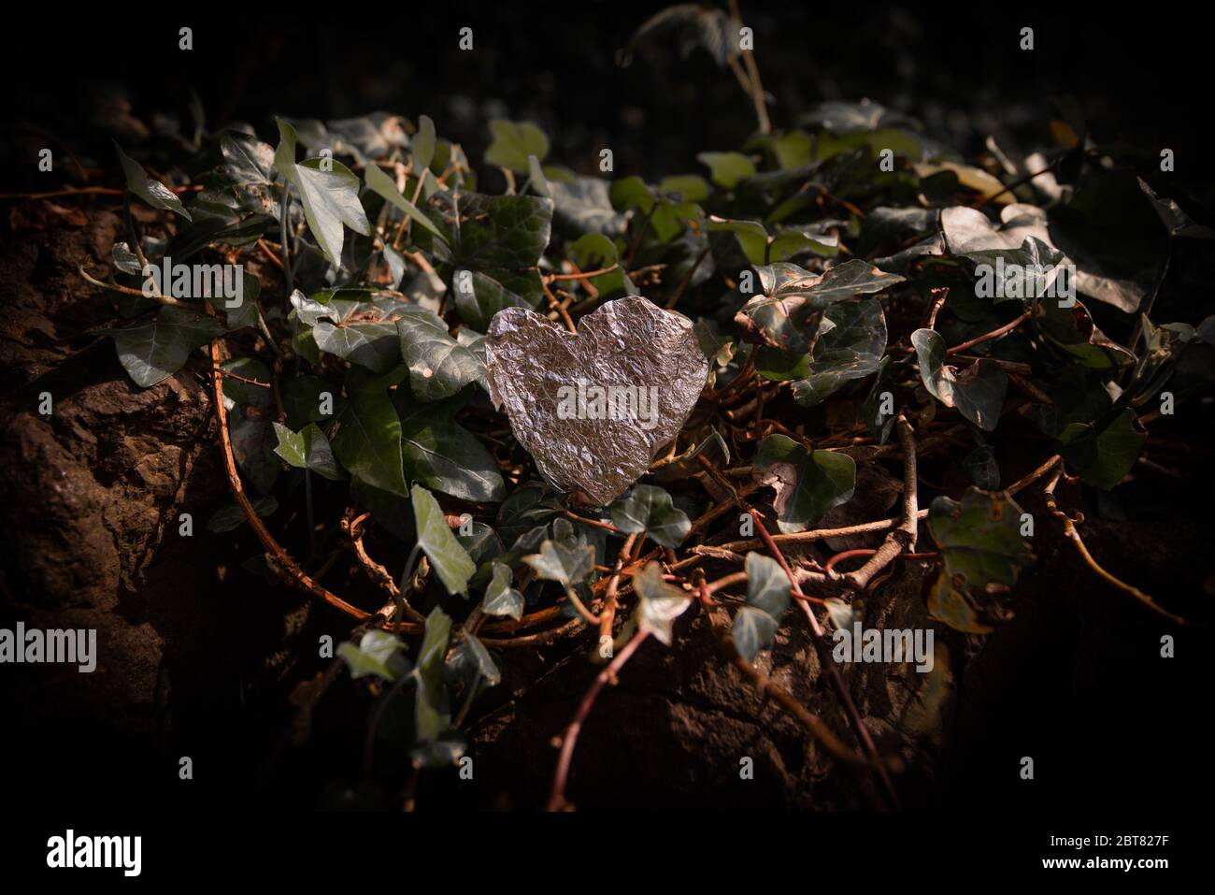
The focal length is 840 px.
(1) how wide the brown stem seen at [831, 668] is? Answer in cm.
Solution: 0.3 cm
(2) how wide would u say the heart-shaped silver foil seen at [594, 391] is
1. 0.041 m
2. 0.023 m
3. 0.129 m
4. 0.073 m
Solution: 4
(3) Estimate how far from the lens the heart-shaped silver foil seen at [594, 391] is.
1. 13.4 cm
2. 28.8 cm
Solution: 2
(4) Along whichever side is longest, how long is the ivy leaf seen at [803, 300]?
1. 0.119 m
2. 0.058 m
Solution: 2
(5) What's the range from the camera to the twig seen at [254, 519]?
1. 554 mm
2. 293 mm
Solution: 2
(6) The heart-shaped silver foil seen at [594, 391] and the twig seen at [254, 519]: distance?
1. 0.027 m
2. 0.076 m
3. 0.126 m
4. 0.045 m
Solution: 3
